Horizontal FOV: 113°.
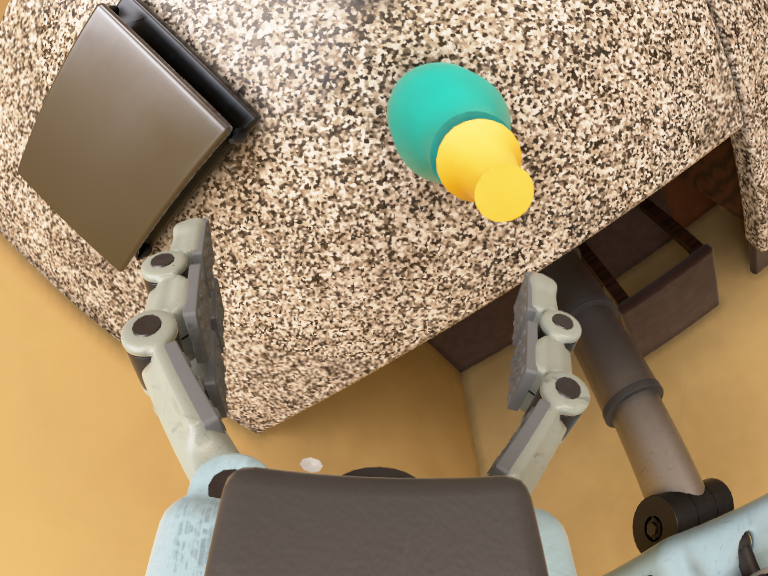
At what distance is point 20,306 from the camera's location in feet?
1.470

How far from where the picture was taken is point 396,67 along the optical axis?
37.0 centimetres

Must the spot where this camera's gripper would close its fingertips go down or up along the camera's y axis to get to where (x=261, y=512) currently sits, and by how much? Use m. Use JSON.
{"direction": "down", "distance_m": 0.024}

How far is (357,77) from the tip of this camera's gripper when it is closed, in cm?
32.2

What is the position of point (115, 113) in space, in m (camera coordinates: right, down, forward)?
(-0.283, -0.184, 0.313)

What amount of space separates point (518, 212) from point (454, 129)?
67 millimetres

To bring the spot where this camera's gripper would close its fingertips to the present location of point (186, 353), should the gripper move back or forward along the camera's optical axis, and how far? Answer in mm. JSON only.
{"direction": "back", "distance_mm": 51}

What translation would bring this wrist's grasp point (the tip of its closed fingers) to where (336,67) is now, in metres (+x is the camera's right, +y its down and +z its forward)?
(-0.045, -0.233, 0.223)

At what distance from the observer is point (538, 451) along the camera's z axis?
81 millimetres

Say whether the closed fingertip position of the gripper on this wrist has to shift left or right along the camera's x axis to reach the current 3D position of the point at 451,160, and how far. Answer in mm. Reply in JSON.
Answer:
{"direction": "right", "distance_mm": 45}

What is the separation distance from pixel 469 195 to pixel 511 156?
0.033m

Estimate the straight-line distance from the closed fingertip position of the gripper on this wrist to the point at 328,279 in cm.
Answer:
39.0

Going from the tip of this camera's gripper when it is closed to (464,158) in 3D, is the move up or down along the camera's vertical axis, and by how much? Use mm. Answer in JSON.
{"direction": "up", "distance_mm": 69}

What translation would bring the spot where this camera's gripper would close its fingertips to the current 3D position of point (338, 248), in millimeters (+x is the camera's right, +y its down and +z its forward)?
(-54, -48, 355)

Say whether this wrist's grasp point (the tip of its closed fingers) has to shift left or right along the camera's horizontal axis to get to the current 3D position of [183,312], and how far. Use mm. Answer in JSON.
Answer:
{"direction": "left", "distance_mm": 44}

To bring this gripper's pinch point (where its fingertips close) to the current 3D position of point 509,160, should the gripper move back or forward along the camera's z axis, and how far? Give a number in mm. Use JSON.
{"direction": "forward", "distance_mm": 44}

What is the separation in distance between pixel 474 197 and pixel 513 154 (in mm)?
40

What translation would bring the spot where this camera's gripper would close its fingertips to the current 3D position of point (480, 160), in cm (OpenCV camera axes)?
(5.6, -6.4, 4.8)

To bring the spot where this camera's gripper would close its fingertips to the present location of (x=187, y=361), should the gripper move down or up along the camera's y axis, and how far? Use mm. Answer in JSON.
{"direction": "down", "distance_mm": 19}

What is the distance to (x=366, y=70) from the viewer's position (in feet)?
1.220
